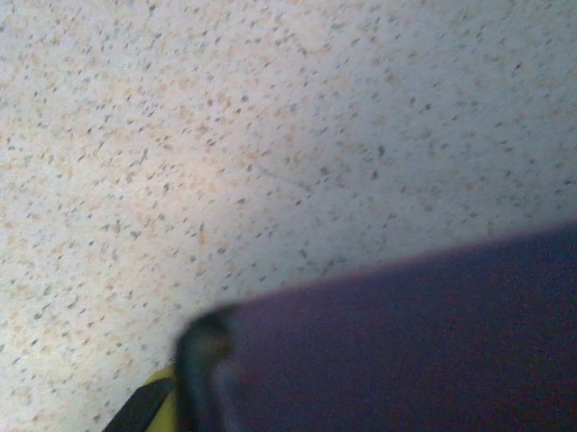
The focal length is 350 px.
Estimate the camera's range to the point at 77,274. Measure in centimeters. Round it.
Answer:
approx. 16 centimeters
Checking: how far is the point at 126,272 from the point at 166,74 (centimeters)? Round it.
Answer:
approx. 10 centimeters
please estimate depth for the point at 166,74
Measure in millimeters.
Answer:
approx. 173 millimeters
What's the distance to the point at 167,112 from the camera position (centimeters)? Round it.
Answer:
approx. 17 centimeters
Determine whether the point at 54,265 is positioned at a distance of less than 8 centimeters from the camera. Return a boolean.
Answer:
false
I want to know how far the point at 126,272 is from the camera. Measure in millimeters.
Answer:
approx. 157 millimeters
